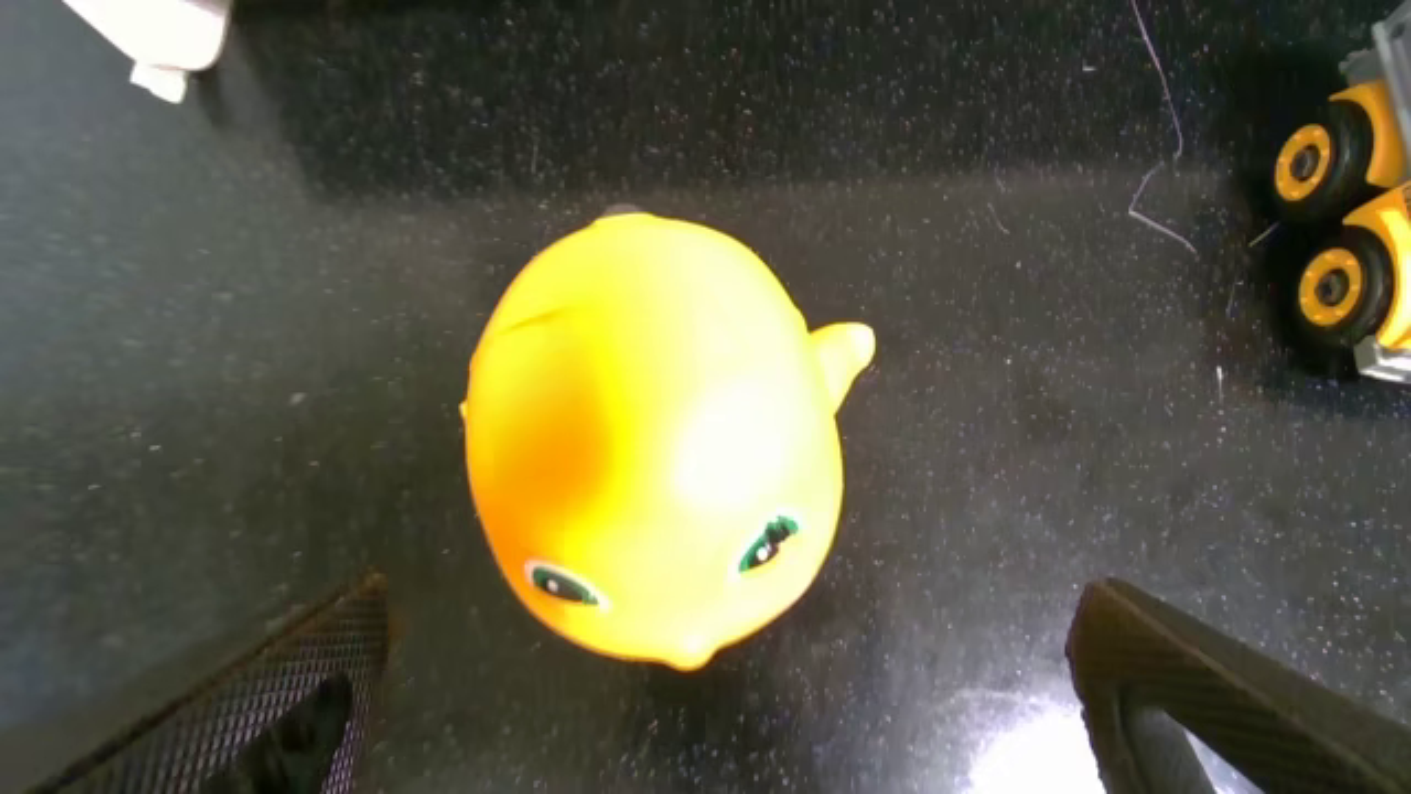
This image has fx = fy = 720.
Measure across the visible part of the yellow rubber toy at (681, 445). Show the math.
Physical size: about 5.7 cm
Endpoints: (467, 400), (842, 480)
Size in pixels = sqrt((842 - 467)^2 + (480 - 400)^2) = 383 px
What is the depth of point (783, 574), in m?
0.105
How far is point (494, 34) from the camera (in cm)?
29.9
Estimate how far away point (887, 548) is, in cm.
21.9
